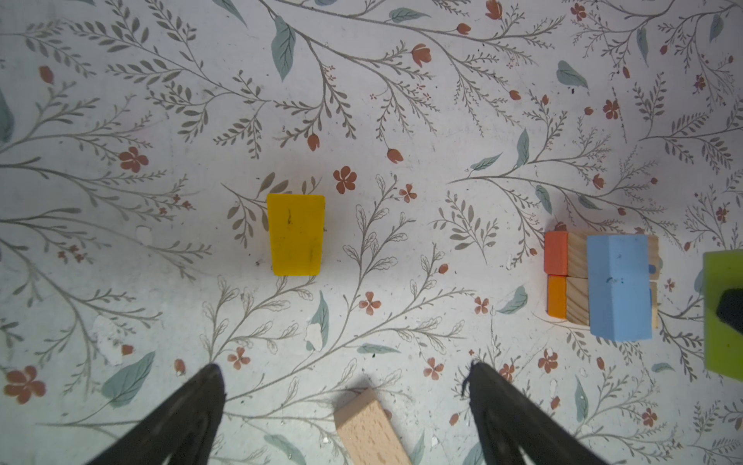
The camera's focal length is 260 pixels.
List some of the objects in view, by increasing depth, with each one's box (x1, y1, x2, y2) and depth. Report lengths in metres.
1. yellow block: [267, 194, 325, 276]; 0.140 m
2. wooden block: [334, 388, 412, 465]; 0.156 m
3. blue block: [587, 235, 652, 342]; 0.157 m
4. wooden block: [566, 277, 590, 326]; 0.177 m
5. wooden block: [567, 232, 589, 279]; 0.178 m
6. wooden block: [648, 236, 660, 281]; 0.182 m
7. orange block: [547, 275, 567, 319]; 0.191 m
8. orange block: [544, 231, 568, 276]; 0.192 m

